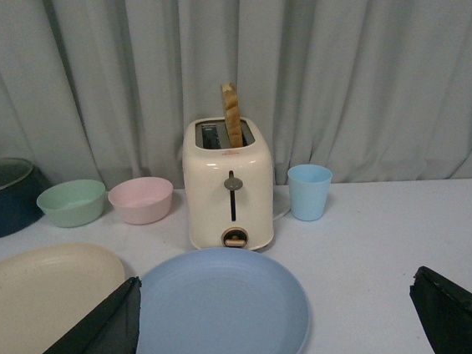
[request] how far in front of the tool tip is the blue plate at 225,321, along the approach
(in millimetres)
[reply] 206 millimetres or so.
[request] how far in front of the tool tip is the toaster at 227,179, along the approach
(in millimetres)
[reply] 329 millimetres or so.
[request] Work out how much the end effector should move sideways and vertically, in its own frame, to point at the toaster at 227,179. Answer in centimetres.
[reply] It's 2 centimetres to the left and 13 centimetres down in the gripper's frame.
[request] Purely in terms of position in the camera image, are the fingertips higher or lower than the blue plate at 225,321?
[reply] In the camera image, the fingertips appear higher than the blue plate at 225,321.
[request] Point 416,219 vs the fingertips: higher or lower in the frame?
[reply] Point 416,219 is higher in the frame.
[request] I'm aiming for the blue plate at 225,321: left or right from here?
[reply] Confirmed: left.
